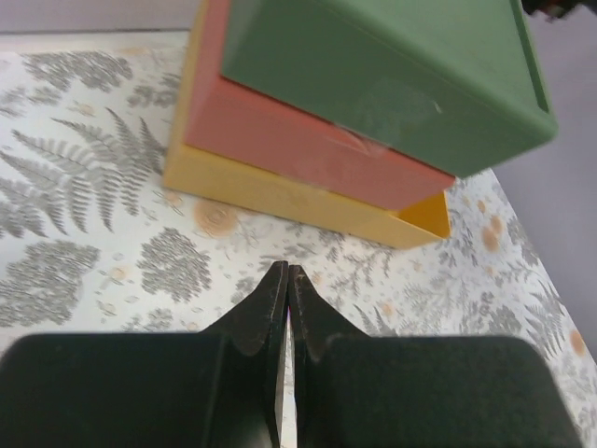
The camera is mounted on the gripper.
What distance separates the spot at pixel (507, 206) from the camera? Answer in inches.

Its depth is about 24.0 inches.

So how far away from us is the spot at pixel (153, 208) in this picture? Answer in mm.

Its depth is about 310 millimetres.

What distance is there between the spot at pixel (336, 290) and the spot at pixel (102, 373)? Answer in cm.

Best guess: 35.6 centimetres.

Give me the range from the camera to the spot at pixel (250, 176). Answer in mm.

Looks like 293 millimetres.

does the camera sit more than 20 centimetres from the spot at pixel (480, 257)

yes

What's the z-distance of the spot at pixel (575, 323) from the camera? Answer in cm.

It's 61.8 centimetres away.

